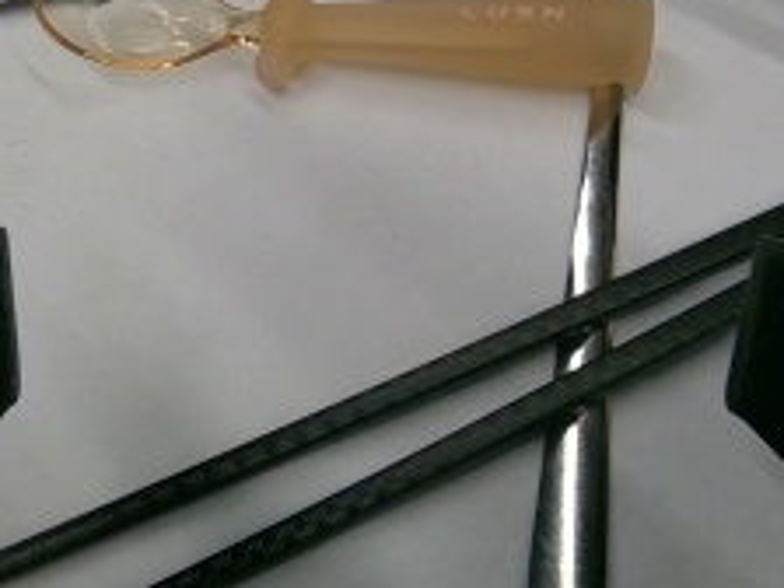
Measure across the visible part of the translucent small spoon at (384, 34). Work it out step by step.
Physical span ≈ 13.8 cm
Endpoints: (36, 12), (650, 52)
Span in pixels = sqrt((650 - 36)^2 + (52 - 12)^2) = 615 px
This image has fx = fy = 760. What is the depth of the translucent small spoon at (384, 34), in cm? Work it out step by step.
Distance from the camera = focal length * physical span / span in pixels = 760 * 13.8 / 615 = 17.1 cm
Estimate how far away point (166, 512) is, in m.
0.116
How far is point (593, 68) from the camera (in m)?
0.149
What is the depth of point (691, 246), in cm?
13.3
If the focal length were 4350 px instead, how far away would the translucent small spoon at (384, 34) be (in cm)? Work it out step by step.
Distance from the camera = focal length * physical span / span in pixels = 4350 * 13.8 / 615 = 97.6 cm
